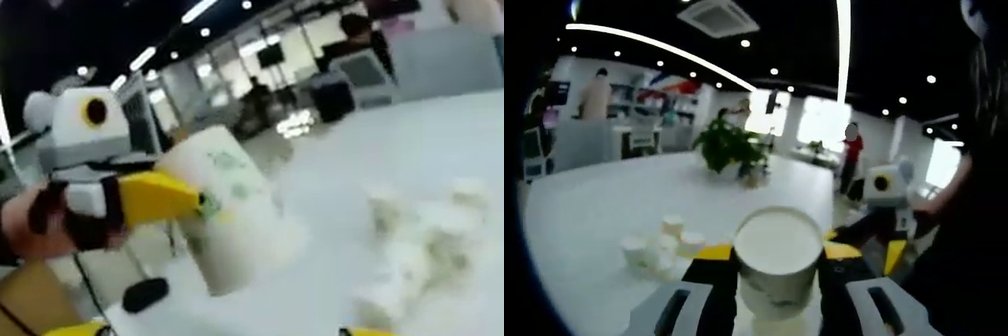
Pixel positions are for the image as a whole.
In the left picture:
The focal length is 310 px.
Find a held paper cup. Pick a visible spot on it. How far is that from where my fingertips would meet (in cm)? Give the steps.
Where the fingertips would meet: at (245, 319), depth ≈ 12.8 cm
Held paper cup: at (231, 212), depth ≈ 15.6 cm
Ahead = object depth - fingertip depth = 15.6 - 12.8 = 2.8 cm
Right of the fingertips ≈ -0.6 cm
Down from the fingertips ≈ -4.5 cm
Total distance = √(ahead² + right² + down²) = √(2.8² + (-0.6)² + (-4.5)²) = 5.3 cm
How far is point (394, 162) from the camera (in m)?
0.61
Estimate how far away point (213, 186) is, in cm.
15.8
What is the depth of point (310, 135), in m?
4.18
